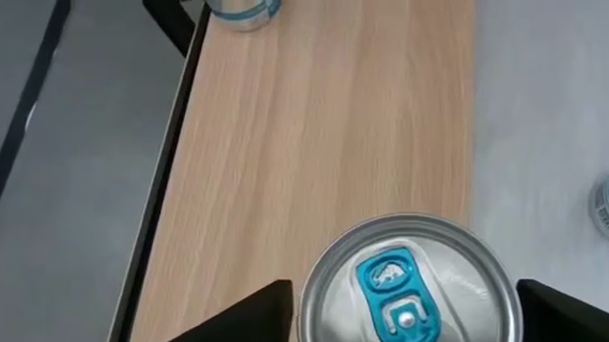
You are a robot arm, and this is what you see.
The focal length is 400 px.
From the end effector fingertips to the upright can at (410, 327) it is 1.8 cm.
